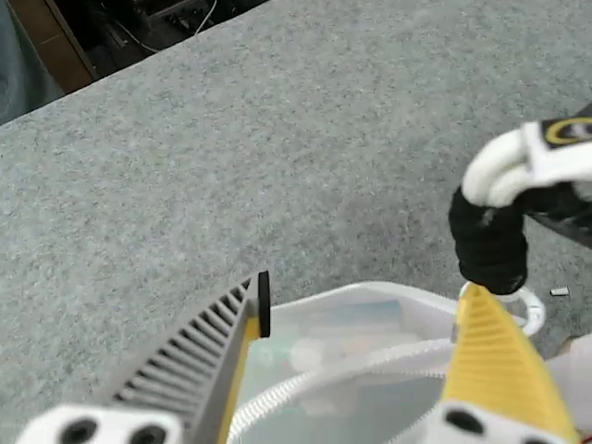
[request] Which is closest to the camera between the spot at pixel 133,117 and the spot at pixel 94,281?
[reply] spot at pixel 94,281
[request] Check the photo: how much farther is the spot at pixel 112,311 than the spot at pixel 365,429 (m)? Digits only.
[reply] 0.057
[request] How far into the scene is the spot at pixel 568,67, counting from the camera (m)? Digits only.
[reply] 0.464
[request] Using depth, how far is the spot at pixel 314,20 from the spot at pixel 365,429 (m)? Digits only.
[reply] 0.456
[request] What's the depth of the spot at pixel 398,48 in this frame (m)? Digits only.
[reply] 0.493
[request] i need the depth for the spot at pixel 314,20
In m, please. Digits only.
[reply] 0.527
